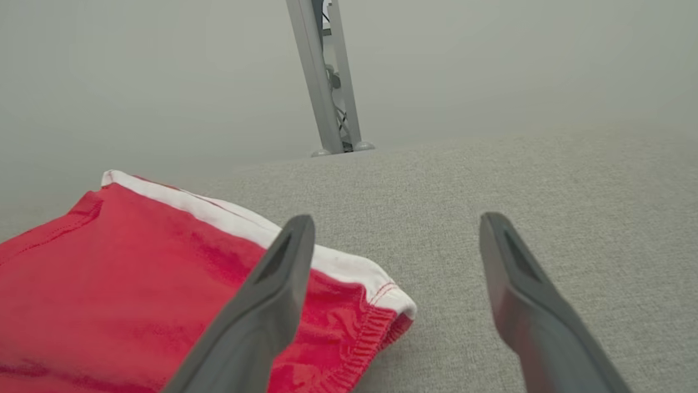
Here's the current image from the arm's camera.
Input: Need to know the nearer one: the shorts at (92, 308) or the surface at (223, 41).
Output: The shorts at (92, 308) is in front.
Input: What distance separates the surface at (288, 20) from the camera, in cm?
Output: The depth is 62.2 centimeters.
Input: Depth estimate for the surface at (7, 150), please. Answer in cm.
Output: 73.2 centimeters or so.
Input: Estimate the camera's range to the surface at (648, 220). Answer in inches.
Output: Depth: 10.0 inches.
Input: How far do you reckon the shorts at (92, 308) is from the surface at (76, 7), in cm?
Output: The distance is about 56.3 centimeters.
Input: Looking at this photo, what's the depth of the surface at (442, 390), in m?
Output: Around 0.185 meters.
